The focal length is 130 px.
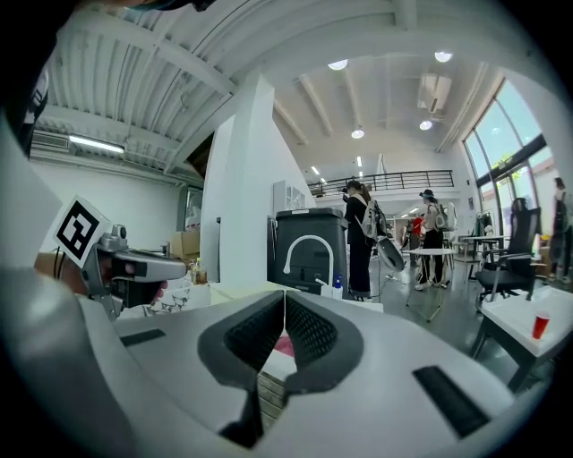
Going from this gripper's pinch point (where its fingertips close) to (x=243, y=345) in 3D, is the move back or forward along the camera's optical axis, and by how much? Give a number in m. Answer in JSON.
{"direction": "back", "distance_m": 0.050}

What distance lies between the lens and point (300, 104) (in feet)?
12.685

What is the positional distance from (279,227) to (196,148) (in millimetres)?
2496

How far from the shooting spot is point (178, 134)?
1780 millimetres

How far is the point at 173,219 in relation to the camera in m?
2.987

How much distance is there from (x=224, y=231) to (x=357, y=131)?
5.727 meters

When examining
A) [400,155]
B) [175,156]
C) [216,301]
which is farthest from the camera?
[400,155]

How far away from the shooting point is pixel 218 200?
5.162 feet

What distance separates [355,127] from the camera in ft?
14.878

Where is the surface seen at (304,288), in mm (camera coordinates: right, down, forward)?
(124, 455, 931)

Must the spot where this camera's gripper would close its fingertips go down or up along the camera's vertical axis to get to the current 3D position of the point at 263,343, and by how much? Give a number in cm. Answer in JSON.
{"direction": "down", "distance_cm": 2.5}

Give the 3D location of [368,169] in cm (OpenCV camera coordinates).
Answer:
(342.4, -242.1, 500.8)

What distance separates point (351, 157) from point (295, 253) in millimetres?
5743

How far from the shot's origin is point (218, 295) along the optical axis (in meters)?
0.426

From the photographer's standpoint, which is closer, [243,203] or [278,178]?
[243,203]

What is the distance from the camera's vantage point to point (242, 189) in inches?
29.66

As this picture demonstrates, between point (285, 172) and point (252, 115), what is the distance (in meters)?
2.184

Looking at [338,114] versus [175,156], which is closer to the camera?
[175,156]

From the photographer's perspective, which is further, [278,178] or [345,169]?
[345,169]

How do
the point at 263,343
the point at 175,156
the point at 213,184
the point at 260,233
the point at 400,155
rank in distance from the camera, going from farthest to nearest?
the point at 400,155 > the point at 175,156 > the point at 213,184 > the point at 260,233 > the point at 263,343

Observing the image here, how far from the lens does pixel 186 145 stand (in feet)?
6.073

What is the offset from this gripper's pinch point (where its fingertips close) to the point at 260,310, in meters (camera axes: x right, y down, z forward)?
(-0.010, -0.001, -0.032)

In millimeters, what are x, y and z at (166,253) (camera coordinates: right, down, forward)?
(-1705, 386, 1514)

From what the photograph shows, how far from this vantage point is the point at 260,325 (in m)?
0.072

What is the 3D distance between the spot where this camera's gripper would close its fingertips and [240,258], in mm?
695

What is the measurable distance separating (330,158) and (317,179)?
3.918ft

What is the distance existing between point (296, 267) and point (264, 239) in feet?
1.045
